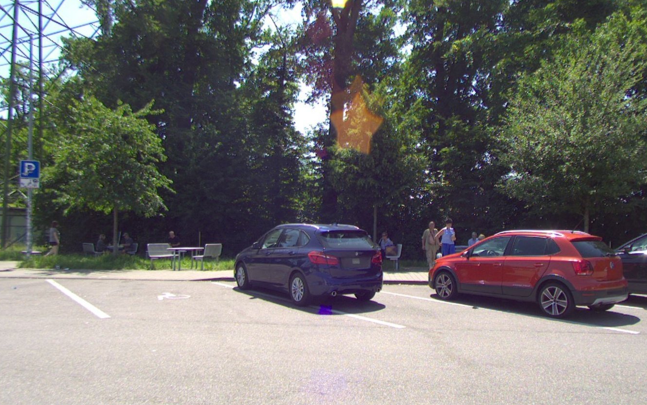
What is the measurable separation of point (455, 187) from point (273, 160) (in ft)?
35.4

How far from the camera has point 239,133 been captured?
1234 inches

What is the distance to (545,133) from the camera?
18.5m

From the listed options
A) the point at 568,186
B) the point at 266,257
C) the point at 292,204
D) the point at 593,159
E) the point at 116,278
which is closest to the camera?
the point at 266,257

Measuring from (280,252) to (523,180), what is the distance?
38.4 ft

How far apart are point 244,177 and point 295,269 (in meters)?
17.6

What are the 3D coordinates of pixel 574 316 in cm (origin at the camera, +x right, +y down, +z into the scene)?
(427, 187, 812)

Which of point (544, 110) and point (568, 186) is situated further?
point (544, 110)

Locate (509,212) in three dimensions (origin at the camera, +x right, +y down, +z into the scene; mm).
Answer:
(9003, 454, 23331)

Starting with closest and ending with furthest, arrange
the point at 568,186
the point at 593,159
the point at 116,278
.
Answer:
1. the point at 116,278
2. the point at 593,159
3. the point at 568,186

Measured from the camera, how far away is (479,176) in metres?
25.1

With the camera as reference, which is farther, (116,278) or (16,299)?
(116,278)

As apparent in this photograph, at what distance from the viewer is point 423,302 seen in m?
9.65

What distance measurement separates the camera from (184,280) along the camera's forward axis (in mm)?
13178

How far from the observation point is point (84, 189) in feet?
57.0

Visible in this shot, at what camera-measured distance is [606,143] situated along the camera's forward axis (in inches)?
619

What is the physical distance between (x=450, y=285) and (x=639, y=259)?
3751 mm

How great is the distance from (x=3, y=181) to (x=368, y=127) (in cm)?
2750

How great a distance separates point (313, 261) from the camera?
8.92 metres

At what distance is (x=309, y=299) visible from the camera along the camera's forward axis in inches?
356

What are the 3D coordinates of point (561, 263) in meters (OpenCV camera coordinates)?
(4.09, 1.02, 8.26)

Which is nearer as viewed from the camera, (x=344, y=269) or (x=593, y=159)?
(x=344, y=269)

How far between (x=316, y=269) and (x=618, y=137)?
12.5m
